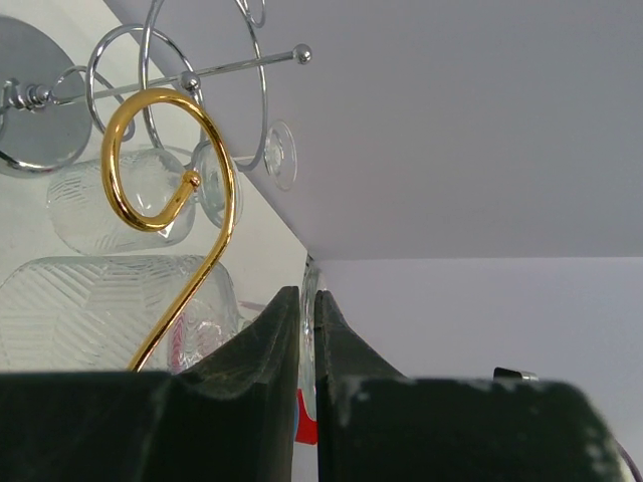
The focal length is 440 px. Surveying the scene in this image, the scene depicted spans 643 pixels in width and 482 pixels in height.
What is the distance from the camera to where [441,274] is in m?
1.07

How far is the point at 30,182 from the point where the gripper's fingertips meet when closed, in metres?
0.41

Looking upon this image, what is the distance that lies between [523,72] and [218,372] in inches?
23.24

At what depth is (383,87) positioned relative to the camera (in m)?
0.60

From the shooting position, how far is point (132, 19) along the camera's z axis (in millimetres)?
553

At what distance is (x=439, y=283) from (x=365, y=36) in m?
0.68

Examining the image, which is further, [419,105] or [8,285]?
[419,105]

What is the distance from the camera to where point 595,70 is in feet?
1.73

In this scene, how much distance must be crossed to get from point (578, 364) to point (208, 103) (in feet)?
2.91

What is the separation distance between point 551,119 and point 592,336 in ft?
1.78

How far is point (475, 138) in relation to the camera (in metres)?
0.67

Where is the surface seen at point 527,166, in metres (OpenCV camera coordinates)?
(0.340, -0.123, 0.710)

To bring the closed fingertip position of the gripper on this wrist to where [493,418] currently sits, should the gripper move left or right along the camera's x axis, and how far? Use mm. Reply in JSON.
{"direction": "right", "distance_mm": 17}

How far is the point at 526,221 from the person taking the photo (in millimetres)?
867

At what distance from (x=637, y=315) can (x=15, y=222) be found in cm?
109.2

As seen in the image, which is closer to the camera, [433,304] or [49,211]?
[49,211]

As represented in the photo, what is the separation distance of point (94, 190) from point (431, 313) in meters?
0.89

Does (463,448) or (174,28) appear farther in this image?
(174,28)

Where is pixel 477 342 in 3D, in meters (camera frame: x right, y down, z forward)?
(0.355, 0.231, 0.977)

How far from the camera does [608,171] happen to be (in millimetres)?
692

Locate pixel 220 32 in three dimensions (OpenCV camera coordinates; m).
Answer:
(-0.129, -0.267, 0.557)

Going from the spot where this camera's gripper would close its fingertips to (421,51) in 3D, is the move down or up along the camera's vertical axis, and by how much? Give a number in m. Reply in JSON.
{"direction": "up", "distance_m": 0.254}

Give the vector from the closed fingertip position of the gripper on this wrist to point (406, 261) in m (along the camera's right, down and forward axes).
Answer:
(0.222, 0.034, 0.961)

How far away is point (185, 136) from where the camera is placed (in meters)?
0.67

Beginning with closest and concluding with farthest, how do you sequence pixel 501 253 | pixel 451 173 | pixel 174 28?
pixel 174 28 < pixel 451 173 < pixel 501 253

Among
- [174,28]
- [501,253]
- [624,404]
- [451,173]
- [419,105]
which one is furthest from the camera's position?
[501,253]

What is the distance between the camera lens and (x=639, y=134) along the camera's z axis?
0.61m
